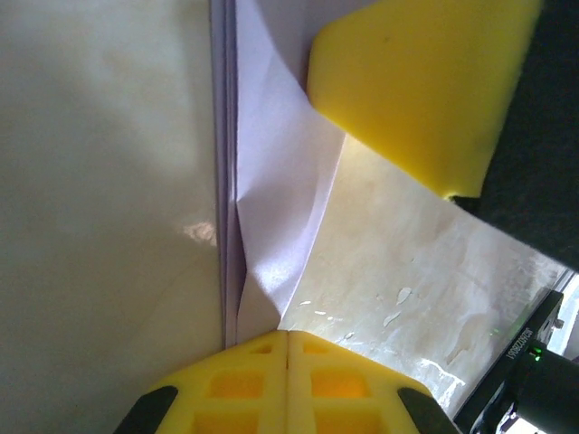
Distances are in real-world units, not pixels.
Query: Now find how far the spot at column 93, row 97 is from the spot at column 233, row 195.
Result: I get 2.9 centimeters.
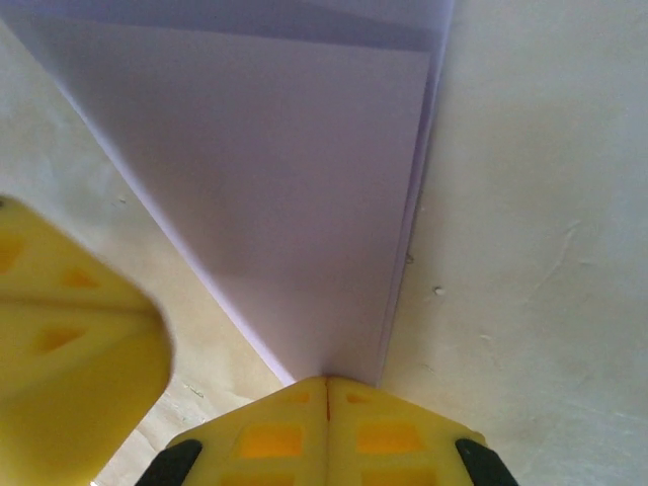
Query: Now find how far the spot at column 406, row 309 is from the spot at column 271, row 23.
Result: I get 5.5 centimeters.
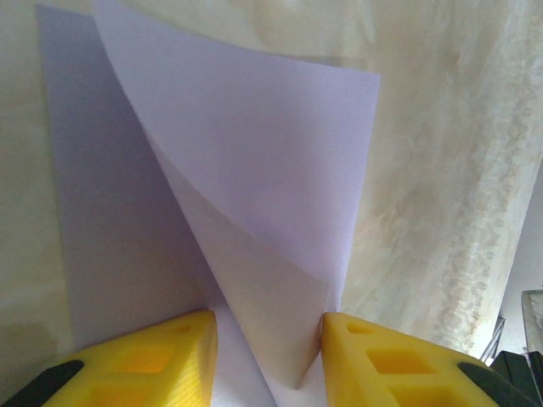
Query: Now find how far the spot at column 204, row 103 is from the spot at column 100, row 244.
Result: I get 3.8 centimeters.
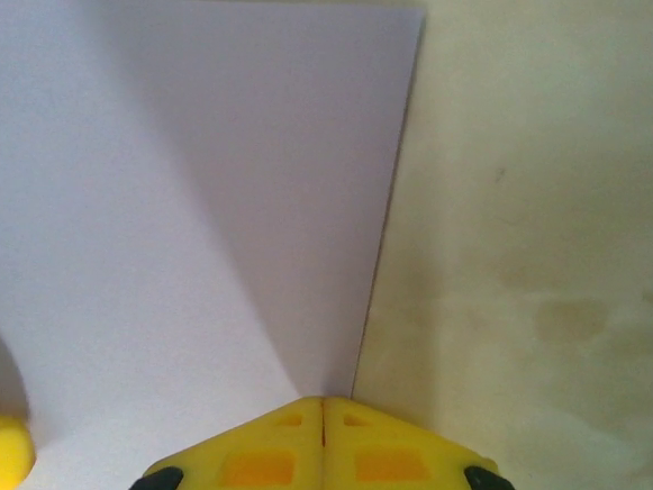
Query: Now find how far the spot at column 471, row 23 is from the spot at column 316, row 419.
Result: I get 6.8 centimeters.
